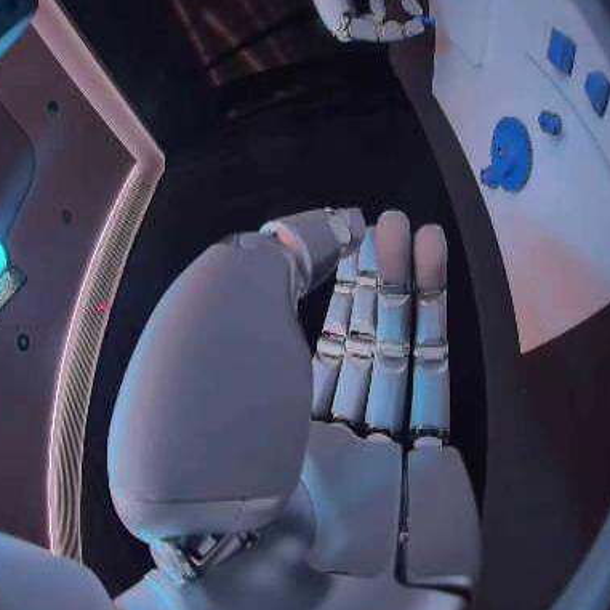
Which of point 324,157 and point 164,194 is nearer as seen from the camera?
point 324,157

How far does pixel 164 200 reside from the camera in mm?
1246

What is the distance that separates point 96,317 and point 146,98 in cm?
137.7

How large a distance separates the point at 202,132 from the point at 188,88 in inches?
11.67

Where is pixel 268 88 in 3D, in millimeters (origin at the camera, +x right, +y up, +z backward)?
(-218, 1123, -1118)

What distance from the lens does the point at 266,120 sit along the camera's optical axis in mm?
1129

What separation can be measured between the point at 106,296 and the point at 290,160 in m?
1.398

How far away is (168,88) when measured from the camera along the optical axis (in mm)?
1062

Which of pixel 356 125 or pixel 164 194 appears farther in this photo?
pixel 164 194

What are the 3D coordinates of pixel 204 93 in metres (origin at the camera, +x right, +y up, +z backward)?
(-0.686, 1.190, -1.126)

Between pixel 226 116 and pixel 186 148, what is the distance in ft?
1.338

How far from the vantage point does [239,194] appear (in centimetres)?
100.8

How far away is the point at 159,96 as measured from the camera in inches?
42.92

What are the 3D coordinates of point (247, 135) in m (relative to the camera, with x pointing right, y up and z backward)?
(-0.344, 0.841, -1.145)

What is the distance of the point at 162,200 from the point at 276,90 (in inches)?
39.21

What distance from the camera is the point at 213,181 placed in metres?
1.110

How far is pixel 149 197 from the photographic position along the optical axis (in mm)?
1315

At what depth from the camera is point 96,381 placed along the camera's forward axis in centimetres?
101.9

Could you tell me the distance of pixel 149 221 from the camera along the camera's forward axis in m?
1.239

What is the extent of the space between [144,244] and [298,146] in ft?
3.641
